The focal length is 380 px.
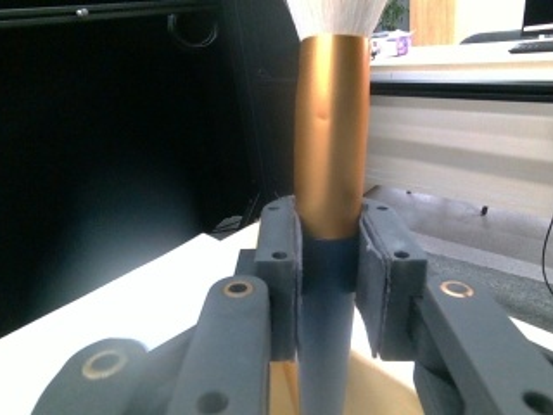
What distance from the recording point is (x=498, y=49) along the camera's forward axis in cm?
123.6

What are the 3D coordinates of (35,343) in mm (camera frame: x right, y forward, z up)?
(-234, 373, -132)

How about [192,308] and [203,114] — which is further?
[203,114]

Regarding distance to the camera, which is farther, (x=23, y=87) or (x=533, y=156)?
(x=533, y=156)

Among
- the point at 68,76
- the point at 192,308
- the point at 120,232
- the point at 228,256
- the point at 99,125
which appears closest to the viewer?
the point at 192,308

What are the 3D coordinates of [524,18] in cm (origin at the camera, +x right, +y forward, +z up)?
(91.1, 133.2, 69.6)

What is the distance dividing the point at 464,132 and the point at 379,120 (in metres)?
0.33

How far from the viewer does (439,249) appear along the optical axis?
4.870 feet

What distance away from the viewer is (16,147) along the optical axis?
0.94m

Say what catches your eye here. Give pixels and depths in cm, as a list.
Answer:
- makeup brush [329, 137]: 7.4 cm

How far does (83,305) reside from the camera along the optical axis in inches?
16.33

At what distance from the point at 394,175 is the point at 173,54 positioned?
3.081ft

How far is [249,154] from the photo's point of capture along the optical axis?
1386 mm

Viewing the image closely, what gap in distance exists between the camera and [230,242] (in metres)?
0.51

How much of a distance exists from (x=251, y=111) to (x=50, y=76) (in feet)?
1.94

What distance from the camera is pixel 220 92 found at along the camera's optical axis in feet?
4.35

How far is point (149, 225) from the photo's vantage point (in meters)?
1.22

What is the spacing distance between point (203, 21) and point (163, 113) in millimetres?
330
